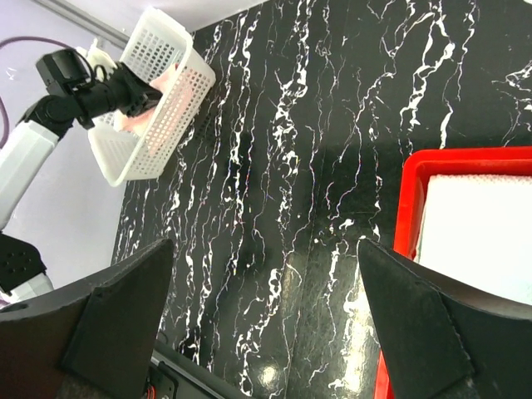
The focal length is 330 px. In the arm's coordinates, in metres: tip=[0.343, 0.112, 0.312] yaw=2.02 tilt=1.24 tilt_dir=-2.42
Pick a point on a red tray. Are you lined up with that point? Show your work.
Red tray: pixel (512, 161)
Where the gripper would land if lowered straight down: (428, 272)
Offset right in the image: about 0.099 m
Offset up in the image: about 0.086 m
Image right, in the arm's axes = (cos(yaw), sin(yaw)) = (cos(2.02), sin(2.02)) = (-0.434, 0.901)
Image up, in the arm's axes = (-sin(yaw), cos(yaw)) = (-0.901, -0.434)
Move = offset right * image right + offset up * image up = 0.099 * (-0.434, 0.901) + 0.086 * (-0.901, -0.434) = (-0.120, 0.052) m
New position = tip + move = (0.343, 0.112) + (-0.120, 0.052) = (0.223, 0.164) m
Distance to move = sqrt((-0.120)^2 + 0.052^2) = 0.131 m
Lined up (within 0.02 m)? 0.131 >= 0.02, so no
